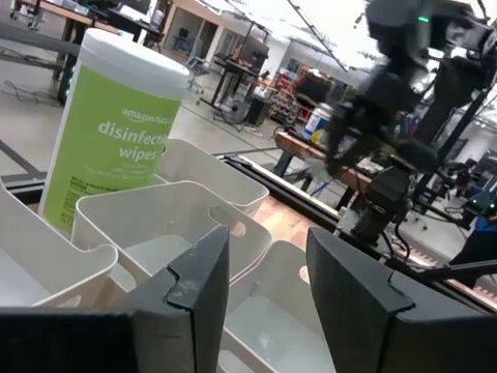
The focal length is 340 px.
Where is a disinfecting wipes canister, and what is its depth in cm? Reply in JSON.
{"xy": [128, 81], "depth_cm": 29.6}
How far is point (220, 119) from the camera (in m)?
4.934
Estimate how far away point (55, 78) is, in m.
3.570
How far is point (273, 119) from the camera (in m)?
5.025
